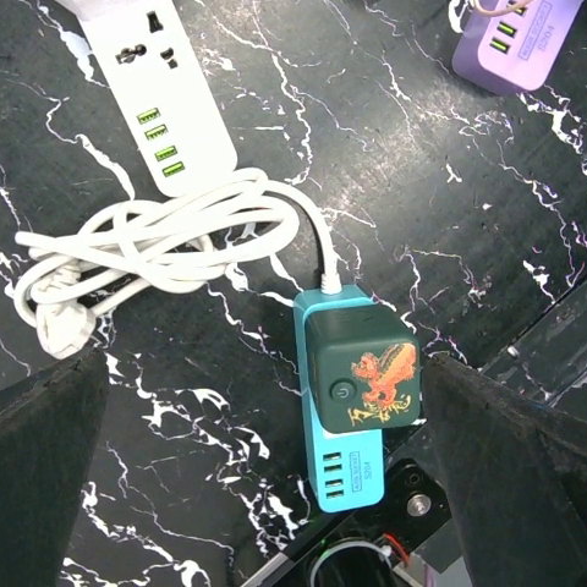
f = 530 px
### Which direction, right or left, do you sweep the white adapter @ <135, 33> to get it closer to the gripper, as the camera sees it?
right

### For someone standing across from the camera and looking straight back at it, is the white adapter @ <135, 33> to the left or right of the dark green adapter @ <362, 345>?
right

